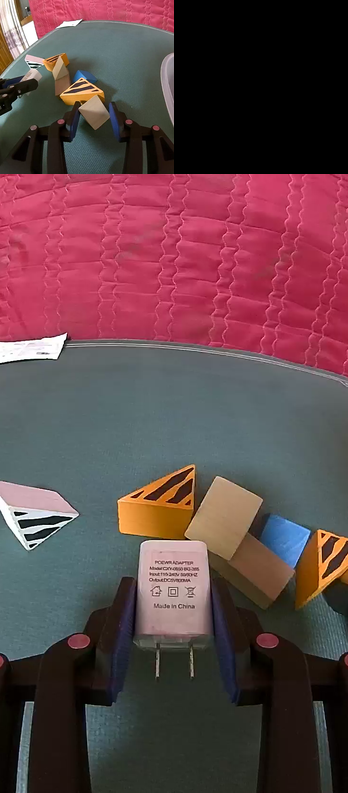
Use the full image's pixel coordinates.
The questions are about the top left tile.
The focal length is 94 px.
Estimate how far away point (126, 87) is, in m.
0.148
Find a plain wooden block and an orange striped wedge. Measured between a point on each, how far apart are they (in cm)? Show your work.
Plain wooden block: at (94, 114), depth ≈ 11.0 cm
Orange striped wedge: at (82, 93), depth ≈ 11.7 cm
Offset across the image ≈ 3.0 cm
Depth offset = 11.7 - 11.0 = 0.7 cm
Straight-line distance = √(offset across the image² + depth offset²) = √(3.0² + 0.7²) = 3.1 cm
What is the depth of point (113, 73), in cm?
17.3
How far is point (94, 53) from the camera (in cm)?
22.3
